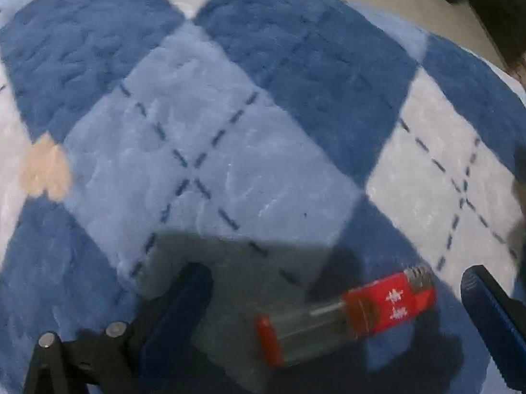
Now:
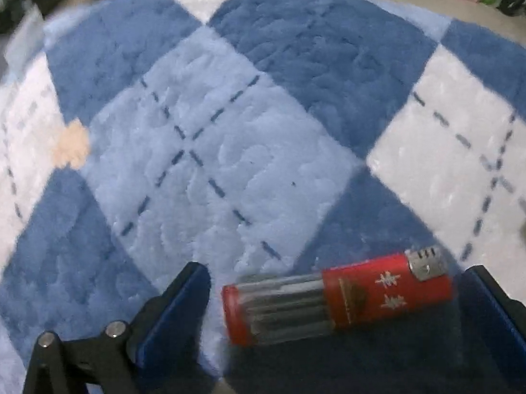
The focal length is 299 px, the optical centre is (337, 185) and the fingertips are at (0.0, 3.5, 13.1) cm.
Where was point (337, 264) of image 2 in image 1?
[351, 286]
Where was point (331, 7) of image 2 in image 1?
[324, 16]
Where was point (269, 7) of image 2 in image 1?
[262, 9]
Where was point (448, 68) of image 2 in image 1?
[427, 92]
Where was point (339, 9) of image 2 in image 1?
[331, 19]
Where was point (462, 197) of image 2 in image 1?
[438, 216]
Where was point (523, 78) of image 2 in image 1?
[486, 99]
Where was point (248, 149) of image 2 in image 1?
[256, 177]
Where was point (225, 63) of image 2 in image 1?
[218, 73]
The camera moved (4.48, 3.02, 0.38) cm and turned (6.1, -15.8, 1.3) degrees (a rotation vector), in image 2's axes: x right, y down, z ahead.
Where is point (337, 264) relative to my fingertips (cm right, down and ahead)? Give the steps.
Same point in image 1: (351, 286)
Lens distortion: small
Without the rotation = (351, 286) rotated by (-6.1, 15.8, -1.3) degrees = (443, 329)
Shift in x = 443 − 337 = 106 px
Pixels from centre = 443 − 337 = 106 px
Depth = (focal length × move right − pixels from centre × move ahead) / shift = (299 × 4.48 − 106 × 0.38) / 106 = (1339.52 − 40.28) / 106 = 1299.24 / 106 = 12.3 cm
Right of the camera = (x − centre x) × depth / focal length = (337 − 337) × 12.3 / 299 = 0.0 cm
Down from the camera = (y − centre y) × depth / focal length = (264 − 185) × 12.3 / 299 = 3.2 cm
Offset = (right, down, depth) − fingertips = (0.0, 3.2, 12.3) − (0.0, 3.5, 13.1) = (0.0, -0.3, -0.8) cm
If I closed now, would that point be between the fingertips? yes
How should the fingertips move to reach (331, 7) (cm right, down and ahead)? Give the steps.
Same point in image 1: (324, 16)
Lens distortion: noticeable, but triangulation still works here
Without the rotation = (324, 16) rotated by (-6.1, 15.8, -1.3) degrees = (403, 52)
Shift in x = 403 − 331 = 72 px
Pixels from centre = 403 − 337 = 66 px
Depth = (focal length × move right − pixels from centre × move ahead) / shift = (299 × 4.48 − 66 × 0.38) / 72 = (1339.52 − 25.08) / 72 = 1314.44 / 72 = 18.3 cm
Right of the camera ≈ -0.4 cm
Down from the camera ≈ -12.6 cm
Offset = (right, down, depth) − fingertips = (-0.4, -12.6, 18.3) − (0.0, 3.5, 13.1) = (-0.4, -16.1, 5.2) cm
If I closed now, would that point be between the fingertips? no
